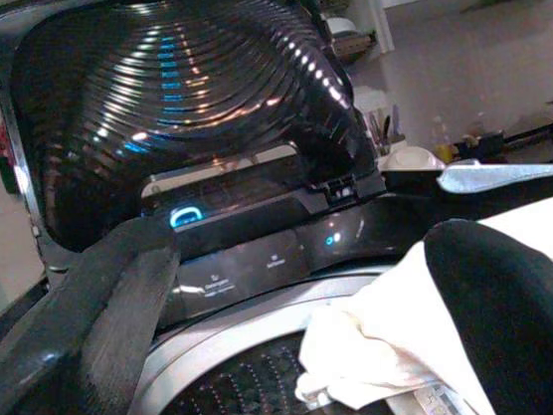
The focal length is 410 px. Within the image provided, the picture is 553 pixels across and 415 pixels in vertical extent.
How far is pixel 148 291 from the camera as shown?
0.273ft

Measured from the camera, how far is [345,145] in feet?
1.985

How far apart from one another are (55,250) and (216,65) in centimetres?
32.1

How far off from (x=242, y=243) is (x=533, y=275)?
1.770 feet

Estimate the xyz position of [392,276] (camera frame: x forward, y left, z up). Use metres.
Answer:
(0.281, -0.080, -0.048)

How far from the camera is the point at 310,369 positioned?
0.264 metres

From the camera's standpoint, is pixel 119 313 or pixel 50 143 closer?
pixel 119 313

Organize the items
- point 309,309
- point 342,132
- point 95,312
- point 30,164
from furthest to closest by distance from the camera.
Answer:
point 309,309, point 342,132, point 30,164, point 95,312

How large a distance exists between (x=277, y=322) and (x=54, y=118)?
1.525 feet

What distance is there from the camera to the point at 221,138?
0.542 metres

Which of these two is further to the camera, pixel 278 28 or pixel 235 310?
pixel 235 310

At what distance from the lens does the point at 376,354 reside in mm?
231

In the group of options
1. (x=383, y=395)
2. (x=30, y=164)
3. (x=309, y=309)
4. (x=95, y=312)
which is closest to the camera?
(x=95, y=312)

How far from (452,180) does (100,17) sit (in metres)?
0.507

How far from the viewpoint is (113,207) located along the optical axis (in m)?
0.525

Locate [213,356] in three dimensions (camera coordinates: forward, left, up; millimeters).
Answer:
(658, 102, -242)

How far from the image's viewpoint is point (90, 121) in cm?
50.8

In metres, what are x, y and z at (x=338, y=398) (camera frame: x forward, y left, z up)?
(0.245, -0.037, -0.115)

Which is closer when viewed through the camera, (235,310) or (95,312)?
(95,312)

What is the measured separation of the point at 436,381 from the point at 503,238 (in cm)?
15.0

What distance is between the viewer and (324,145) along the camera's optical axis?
0.594m

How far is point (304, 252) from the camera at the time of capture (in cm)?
62.2

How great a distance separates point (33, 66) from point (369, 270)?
561mm
